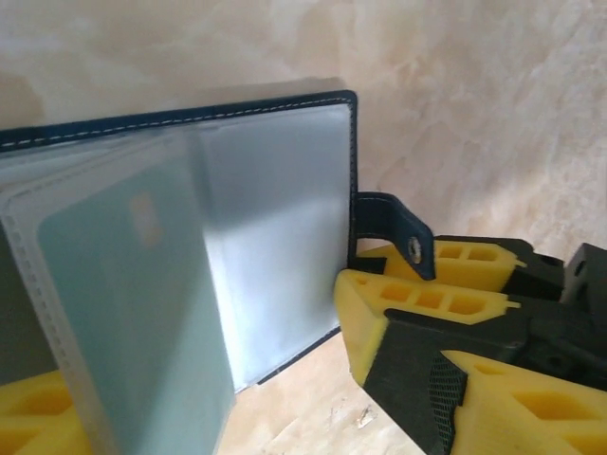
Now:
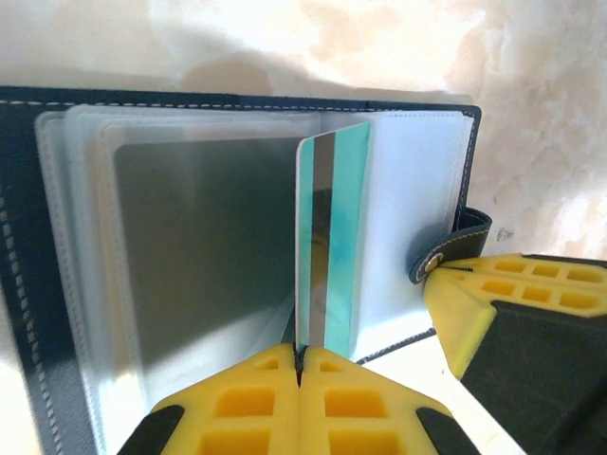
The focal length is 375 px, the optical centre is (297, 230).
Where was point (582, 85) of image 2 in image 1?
[460, 58]
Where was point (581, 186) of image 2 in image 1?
[477, 160]
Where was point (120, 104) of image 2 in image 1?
out of view
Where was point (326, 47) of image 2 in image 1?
[112, 42]
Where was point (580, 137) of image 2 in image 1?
[467, 112]
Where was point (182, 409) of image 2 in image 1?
on the gripper
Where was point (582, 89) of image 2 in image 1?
[460, 62]
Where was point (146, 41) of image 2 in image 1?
out of view
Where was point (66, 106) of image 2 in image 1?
out of view
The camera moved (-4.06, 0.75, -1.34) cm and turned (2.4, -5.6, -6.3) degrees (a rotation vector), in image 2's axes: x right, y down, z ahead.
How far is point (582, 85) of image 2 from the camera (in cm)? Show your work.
Match in image 1: (460, 58)
Lens distortion: small
With the camera's turn undone = (460, 58) rotated by (-2.4, 5.6, 6.3) degrees = (520, 90)
Shift in x = 520 - 582 = -62 px
Pixels from centre = 520 - 297 = 223 px
Depth = (focal length · move right - pixels from centre · move ahead) / shift = (375 · (-4.06) - 223 · (-1.34)) / (-62) = (-1522.5 - (-298.82)) / (-62) = -1223.68 / (-62) = 19.7 cm
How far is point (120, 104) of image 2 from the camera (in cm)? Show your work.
Match in image 1: out of view, so can't triangulate
Estimated depth ≈ 8.6 cm
